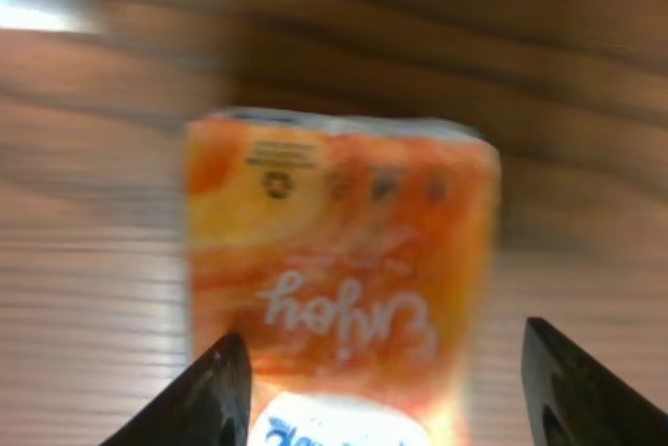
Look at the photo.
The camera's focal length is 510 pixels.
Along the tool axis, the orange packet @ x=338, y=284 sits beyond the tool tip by 8 mm.
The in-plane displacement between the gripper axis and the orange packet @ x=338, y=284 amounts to 6 mm left and 14 mm up.
